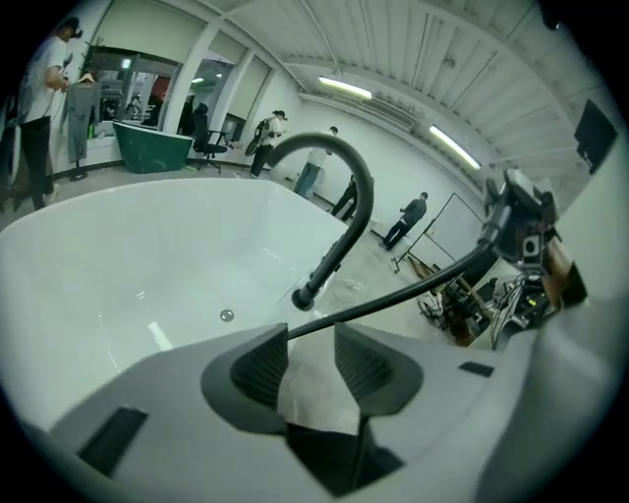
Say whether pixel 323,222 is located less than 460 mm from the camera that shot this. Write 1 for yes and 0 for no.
0
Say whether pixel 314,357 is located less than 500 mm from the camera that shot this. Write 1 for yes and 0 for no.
0
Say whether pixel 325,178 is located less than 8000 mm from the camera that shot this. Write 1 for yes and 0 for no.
1
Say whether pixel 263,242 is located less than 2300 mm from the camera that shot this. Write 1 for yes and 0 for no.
1
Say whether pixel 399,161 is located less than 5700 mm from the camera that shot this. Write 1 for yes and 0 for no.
1
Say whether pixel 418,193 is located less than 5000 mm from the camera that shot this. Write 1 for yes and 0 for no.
1
